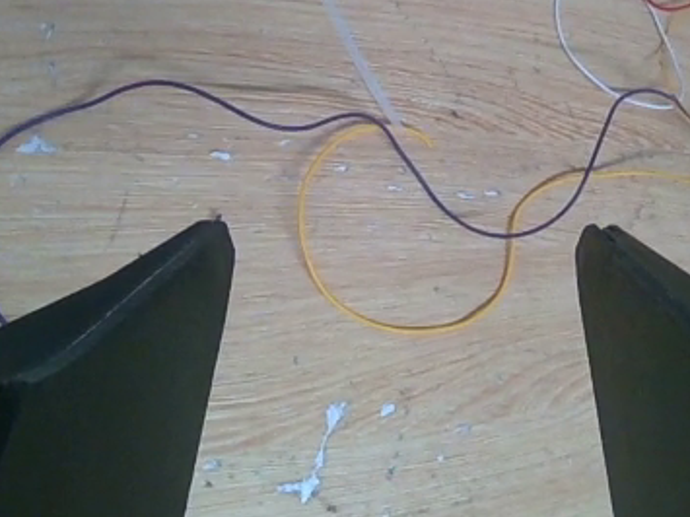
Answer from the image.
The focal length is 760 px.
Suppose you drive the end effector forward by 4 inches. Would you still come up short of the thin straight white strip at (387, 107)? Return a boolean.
True

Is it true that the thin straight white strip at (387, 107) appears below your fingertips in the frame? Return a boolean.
False

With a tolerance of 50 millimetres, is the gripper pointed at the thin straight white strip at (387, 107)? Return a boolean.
False

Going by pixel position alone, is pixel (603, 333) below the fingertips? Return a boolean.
True

